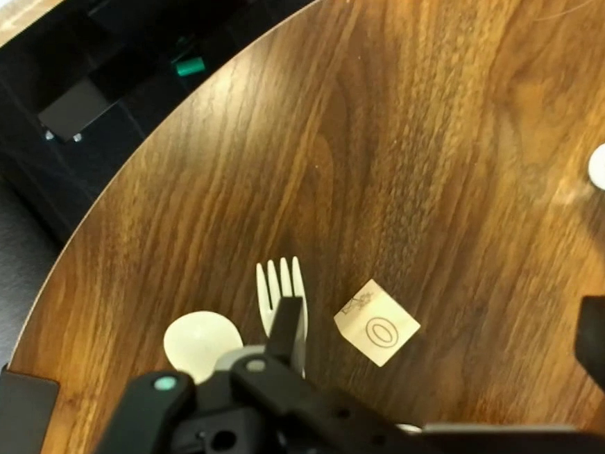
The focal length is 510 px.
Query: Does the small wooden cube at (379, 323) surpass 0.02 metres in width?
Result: Yep.
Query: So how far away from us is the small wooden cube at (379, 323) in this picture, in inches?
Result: 10.1 inches.
